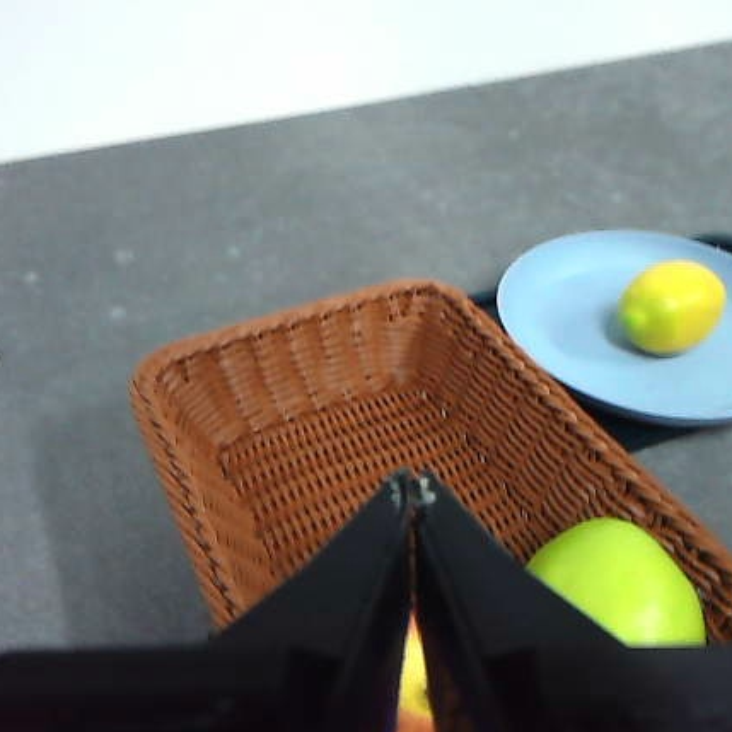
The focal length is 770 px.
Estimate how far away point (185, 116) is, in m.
0.747
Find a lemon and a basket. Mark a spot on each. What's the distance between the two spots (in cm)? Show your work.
Lemon: at (674, 304), depth ≈ 47.5 cm
Basket: at (275, 420), depth ≈ 44.3 cm
Difference in the image plane ≈ 24.8 cm
Depth difference = 47.5 - 44.3 = 3.2 cm
Straight-line distance = sqrt(difference in the image plane^2 + depth difference^2) = sqrt(24.8^2 + 3.2^2) = 25.0 cm
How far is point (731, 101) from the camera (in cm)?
85.6
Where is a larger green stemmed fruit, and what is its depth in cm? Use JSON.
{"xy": [606, 565], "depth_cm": 29.3}
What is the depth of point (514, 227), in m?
0.638
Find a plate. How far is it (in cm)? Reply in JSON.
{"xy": [560, 289], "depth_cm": 55.8}
